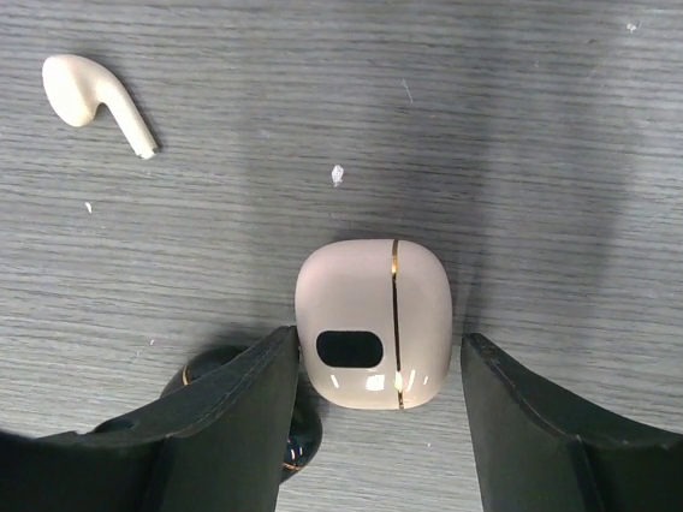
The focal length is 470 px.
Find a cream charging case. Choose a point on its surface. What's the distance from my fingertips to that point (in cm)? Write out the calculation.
Where the fingertips would meet: at (377, 344), depth ≈ 14.9 cm
Cream charging case: at (373, 299), depth ≈ 12.8 cm
Ahead = object depth - fingertip depth = 12.8 - 14.9 = -2.1 cm
Right of the fingertips ≈ -0.1 cm
Down from the fingertips ≈ -1.5 cm
Straight-line distance = sqrt(ahead^2 + right^2 + down^2) = sqrt((-2.1)^2 + (-0.1)^2 + (-1.5)^2) = 2.6 cm
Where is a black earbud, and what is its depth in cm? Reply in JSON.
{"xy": [306, 432], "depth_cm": 15.6}
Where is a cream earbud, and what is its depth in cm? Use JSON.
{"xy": [78, 84], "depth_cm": 12.1}
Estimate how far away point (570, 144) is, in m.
0.125
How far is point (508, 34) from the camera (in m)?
0.115
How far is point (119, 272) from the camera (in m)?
0.155
